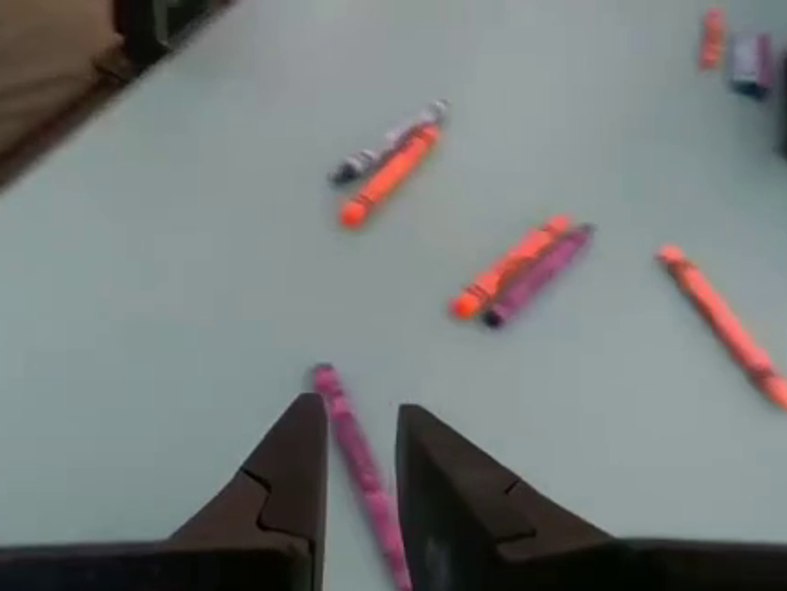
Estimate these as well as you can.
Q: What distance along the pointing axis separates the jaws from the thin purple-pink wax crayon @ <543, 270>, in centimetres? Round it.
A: 16 cm
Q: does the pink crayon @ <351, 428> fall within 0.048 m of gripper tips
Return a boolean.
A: False
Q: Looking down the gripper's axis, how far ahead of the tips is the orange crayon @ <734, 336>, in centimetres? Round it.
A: 15 cm
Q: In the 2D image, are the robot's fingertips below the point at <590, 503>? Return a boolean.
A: False
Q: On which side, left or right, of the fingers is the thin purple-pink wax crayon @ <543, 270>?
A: Right
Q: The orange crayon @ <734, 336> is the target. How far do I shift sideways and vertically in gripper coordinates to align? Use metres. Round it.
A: Right 0.18 m, down 0.04 m
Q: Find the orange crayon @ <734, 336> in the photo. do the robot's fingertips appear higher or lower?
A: Lower
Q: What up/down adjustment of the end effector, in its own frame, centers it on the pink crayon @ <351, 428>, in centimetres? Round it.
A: Down 4 cm
